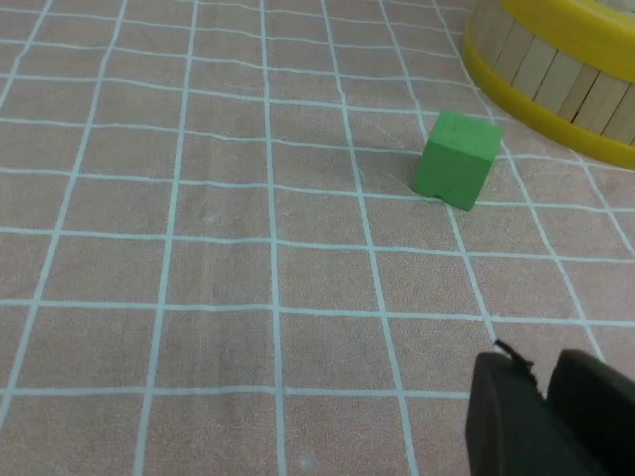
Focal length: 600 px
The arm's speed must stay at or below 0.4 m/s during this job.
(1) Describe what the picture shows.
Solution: A green cube sits on a brownish surface with a pale blue grid, near a round yellow-rimmed container, with a dark gripper at the lower right.
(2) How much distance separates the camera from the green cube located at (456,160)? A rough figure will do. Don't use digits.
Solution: thirty-one centimetres
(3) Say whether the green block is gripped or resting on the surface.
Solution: Resting on the surface
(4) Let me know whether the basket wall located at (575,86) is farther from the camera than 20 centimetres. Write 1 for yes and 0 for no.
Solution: 1
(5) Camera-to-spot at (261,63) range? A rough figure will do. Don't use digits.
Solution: forty centimetres
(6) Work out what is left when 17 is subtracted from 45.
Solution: Subtracting 17 from 45 leaves 28.
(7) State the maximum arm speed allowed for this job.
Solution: 0.4 m/s
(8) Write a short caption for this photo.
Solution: Green cube on a grid-patterned surface
